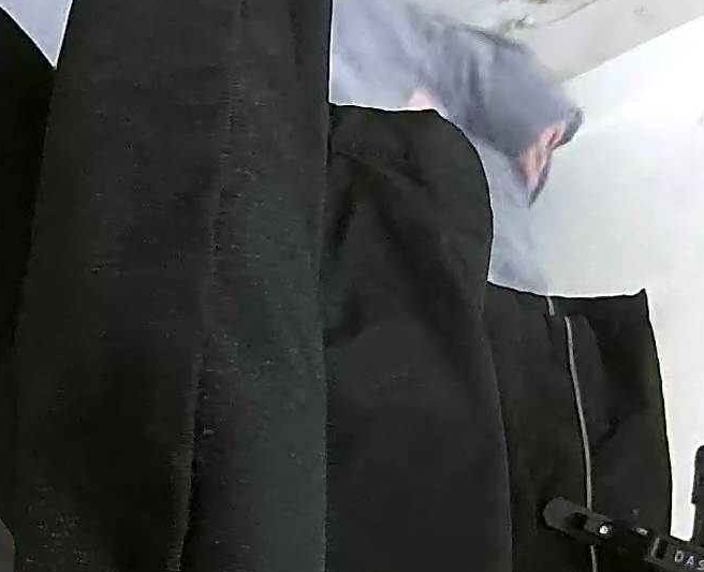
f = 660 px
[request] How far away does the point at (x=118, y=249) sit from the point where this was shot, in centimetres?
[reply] About 7.3 cm.
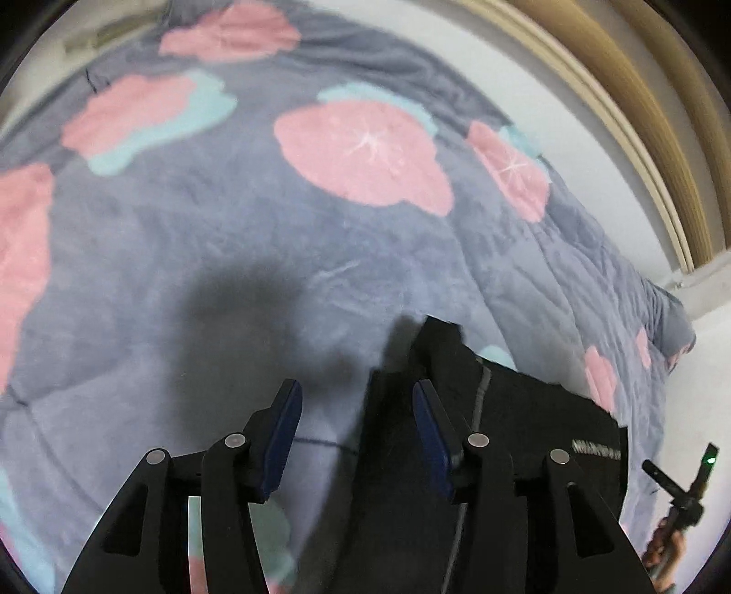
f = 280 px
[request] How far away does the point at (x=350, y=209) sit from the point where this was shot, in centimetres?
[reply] About 28.8 cm.
